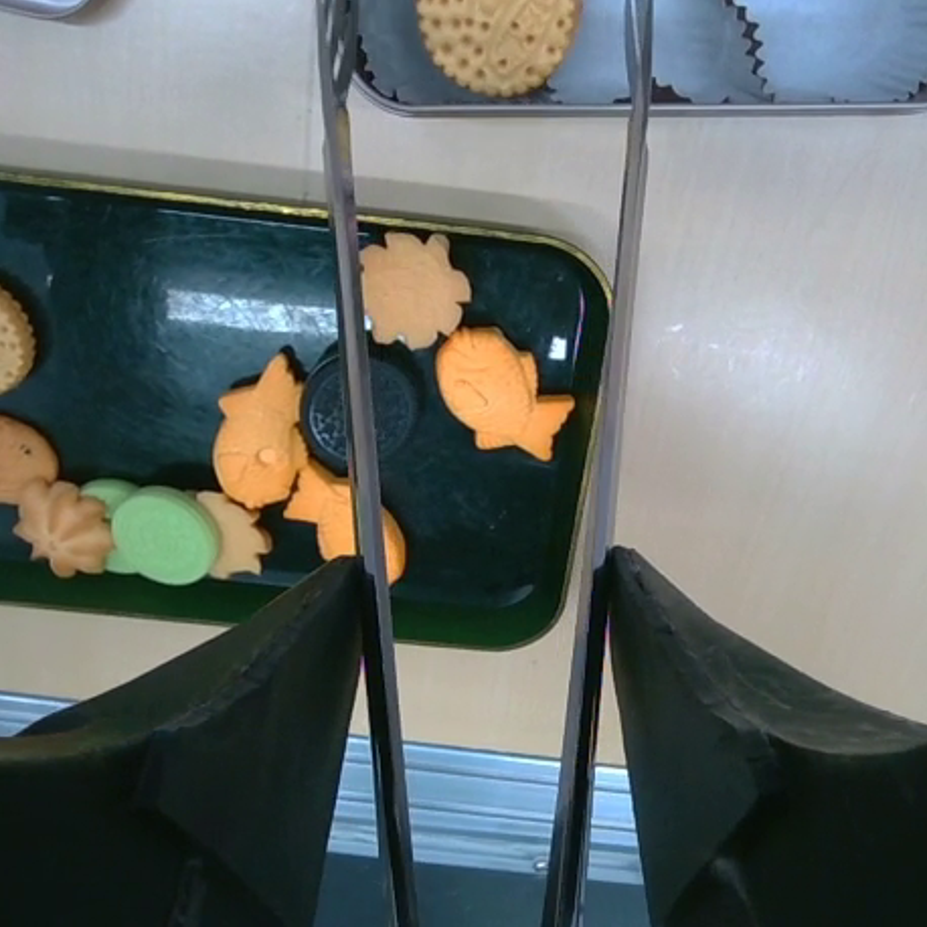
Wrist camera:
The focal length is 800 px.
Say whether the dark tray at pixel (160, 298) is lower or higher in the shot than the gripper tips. higher
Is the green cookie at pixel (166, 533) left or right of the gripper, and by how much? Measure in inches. left by 5.3 in
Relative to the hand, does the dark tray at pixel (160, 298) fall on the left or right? left
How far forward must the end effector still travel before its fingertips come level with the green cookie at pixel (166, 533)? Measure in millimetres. about 107 mm
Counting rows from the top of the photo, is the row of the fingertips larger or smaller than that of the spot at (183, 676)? smaller
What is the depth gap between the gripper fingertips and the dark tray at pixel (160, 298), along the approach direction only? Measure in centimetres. about 16.1 cm
